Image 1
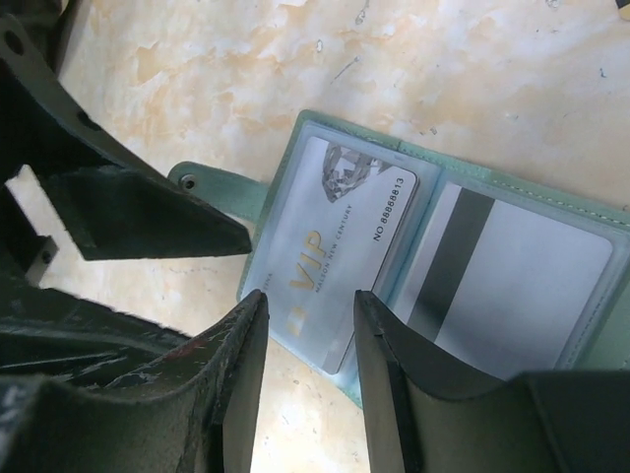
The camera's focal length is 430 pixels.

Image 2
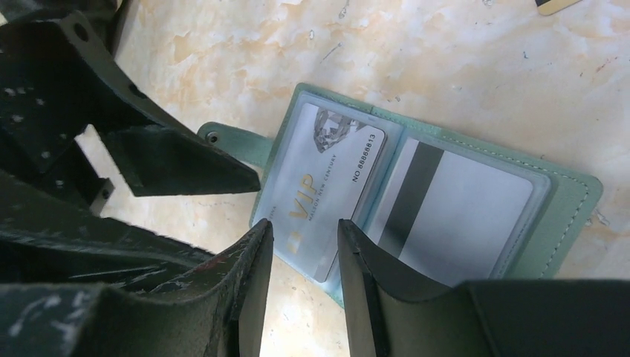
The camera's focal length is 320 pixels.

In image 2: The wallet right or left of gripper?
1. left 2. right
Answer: 2. right
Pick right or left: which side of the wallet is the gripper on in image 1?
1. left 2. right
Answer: 1. left
